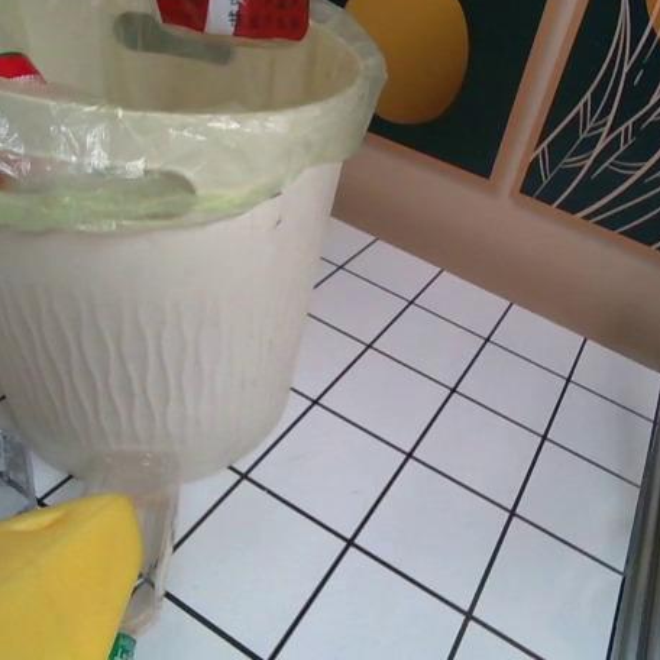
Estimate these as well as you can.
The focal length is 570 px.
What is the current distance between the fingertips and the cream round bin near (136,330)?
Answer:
Approximately 10.7 inches.
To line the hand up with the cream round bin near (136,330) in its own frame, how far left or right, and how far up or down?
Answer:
Left 6.1 inches; down 3.0 inches.
